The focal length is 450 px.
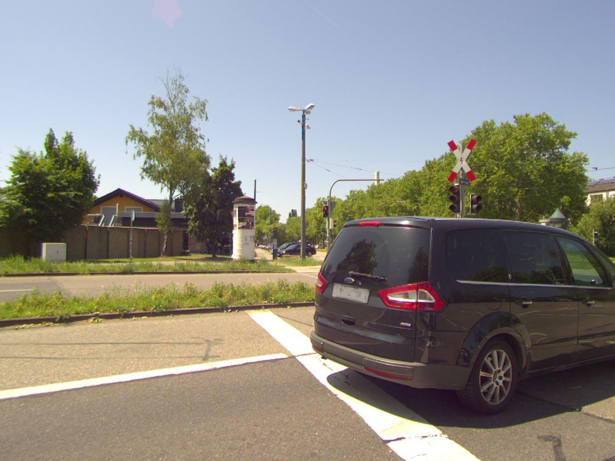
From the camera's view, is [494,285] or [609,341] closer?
[494,285]

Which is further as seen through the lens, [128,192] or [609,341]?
[128,192]

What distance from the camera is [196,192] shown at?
113 feet

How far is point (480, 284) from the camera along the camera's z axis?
408 centimetres

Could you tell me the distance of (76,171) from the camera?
25.7 m

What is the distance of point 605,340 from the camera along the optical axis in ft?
17.4

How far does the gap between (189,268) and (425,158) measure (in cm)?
6746

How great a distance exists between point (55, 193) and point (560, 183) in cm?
5052

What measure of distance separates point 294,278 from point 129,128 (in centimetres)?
3370

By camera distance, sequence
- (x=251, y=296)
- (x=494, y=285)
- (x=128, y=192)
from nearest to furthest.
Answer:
1. (x=494, y=285)
2. (x=251, y=296)
3. (x=128, y=192)

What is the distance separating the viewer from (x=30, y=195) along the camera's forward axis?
24126 mm

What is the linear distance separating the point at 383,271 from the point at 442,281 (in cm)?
59

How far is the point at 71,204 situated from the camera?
2546 cm

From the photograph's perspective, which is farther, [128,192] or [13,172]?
[128,192]

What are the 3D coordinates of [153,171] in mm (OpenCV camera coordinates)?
(-11630, -4248, 33381)

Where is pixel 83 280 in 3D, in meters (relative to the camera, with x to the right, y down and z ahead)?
(-6.42, 1.39, 12.51)

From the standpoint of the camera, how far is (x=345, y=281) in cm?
383

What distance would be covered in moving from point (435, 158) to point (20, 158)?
65.0 meters

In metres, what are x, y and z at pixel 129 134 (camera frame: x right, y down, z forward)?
(-13.52, -6.94, 33.50)

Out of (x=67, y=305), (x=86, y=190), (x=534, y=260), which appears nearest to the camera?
(x=534, y=260)

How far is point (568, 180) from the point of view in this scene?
170 feet

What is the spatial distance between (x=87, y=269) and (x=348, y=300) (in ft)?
46.4

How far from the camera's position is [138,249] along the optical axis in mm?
35443
